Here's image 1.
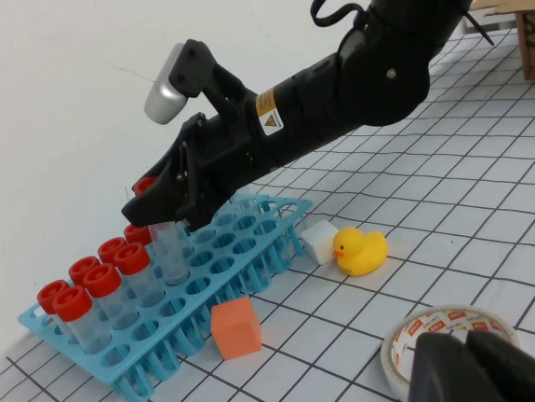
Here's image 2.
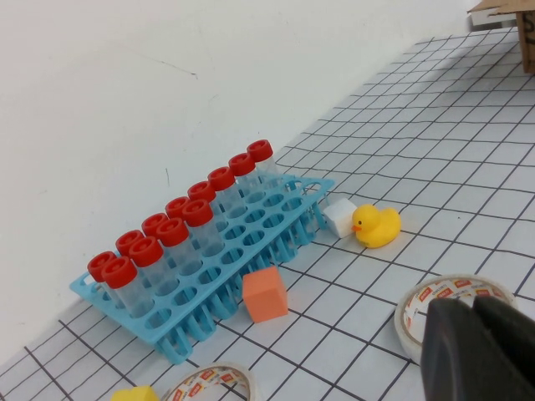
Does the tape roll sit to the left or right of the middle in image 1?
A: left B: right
B
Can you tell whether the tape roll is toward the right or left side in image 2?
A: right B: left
A
